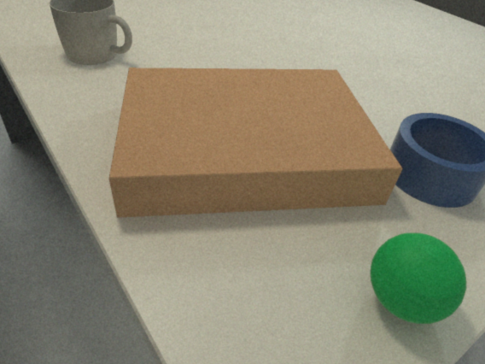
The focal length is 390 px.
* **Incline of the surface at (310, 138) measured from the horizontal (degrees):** 0
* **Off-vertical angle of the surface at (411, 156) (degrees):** 0
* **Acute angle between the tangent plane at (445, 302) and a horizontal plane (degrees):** 64
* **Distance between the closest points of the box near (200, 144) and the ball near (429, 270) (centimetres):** 6.6
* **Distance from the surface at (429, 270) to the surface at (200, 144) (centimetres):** 20.5
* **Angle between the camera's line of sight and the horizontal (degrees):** 43
